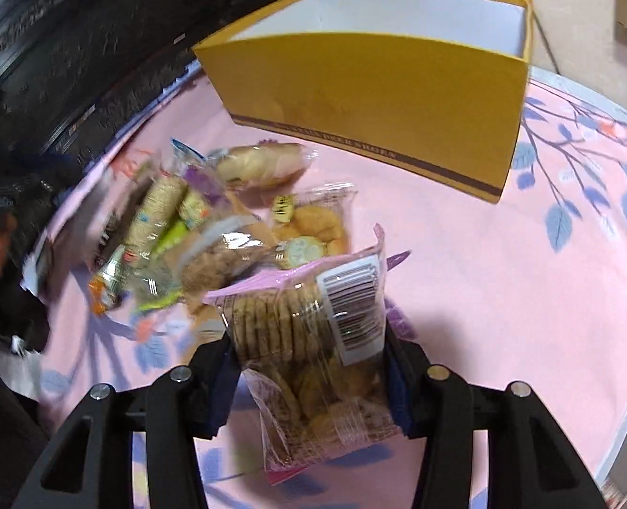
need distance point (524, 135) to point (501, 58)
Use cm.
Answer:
About 16.4 centimetres.
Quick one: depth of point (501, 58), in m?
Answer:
0.098 metres, roughly.
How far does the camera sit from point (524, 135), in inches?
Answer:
About 8.4 inches.
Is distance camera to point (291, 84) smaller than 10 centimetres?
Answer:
Nope.
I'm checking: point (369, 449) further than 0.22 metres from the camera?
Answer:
Nope.
